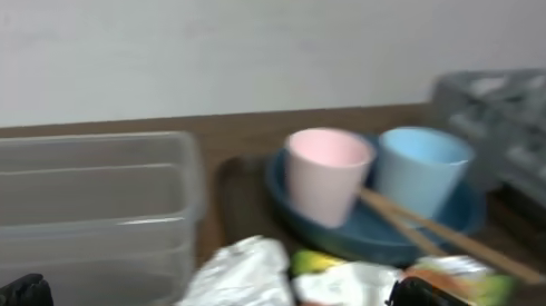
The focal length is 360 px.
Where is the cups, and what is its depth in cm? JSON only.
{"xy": [330, 174], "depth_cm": 31.3}
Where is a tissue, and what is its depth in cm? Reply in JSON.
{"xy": [241, 279], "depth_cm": 26.5}
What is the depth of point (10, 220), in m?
0.361
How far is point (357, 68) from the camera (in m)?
0.622
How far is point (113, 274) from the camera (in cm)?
26.0
